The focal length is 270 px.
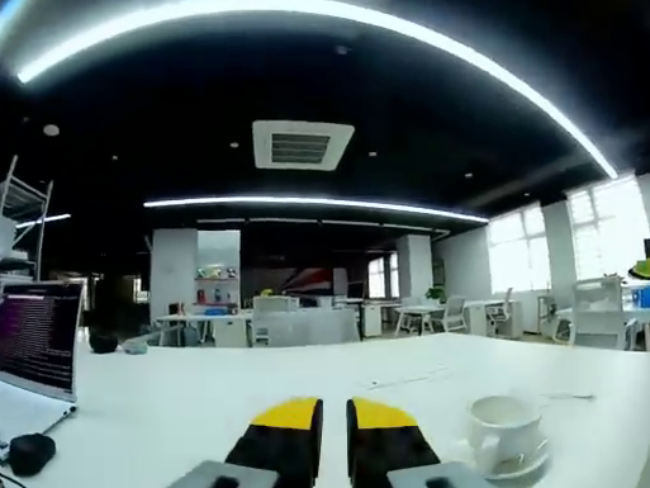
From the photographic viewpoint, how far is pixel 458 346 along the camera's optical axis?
0.880 m

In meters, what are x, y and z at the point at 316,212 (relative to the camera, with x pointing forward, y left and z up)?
(5.114, 0.168, 0.608)

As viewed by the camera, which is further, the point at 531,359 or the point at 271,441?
the point at 531,359

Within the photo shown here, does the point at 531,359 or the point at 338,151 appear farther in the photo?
the point at 338,151

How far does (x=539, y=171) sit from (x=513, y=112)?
167.8 cm

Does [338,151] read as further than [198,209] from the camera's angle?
No

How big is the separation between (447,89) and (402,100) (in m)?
0.445

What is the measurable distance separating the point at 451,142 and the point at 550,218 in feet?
9.743

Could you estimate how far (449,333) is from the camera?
1.194 m

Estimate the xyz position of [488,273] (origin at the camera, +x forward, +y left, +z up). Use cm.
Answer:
(524.2, -370.9, -55.8)

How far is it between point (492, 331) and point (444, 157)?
3.045m

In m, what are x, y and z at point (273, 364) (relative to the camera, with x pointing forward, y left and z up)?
(0.778, 0.167, -0.379)

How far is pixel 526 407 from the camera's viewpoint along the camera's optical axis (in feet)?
0.708

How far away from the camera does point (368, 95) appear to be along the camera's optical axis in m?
2.104

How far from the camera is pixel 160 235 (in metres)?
5.036

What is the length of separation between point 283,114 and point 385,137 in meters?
1.132

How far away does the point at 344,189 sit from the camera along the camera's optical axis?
4.021 meters

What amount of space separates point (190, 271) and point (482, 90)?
556.4 cm

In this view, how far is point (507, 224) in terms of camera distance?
189.88 inches

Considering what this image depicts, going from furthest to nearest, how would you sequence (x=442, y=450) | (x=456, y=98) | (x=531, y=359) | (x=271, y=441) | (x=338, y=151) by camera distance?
1. (x=338, y=151)
2. (x=456, y=98)
3. (x=531, y=359)
4. (x=442, y=450)
5. (x=271, y=441)

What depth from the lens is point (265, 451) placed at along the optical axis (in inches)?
2.37

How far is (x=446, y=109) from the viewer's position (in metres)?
2.193

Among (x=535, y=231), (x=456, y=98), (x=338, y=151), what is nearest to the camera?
(x=456, y=98)
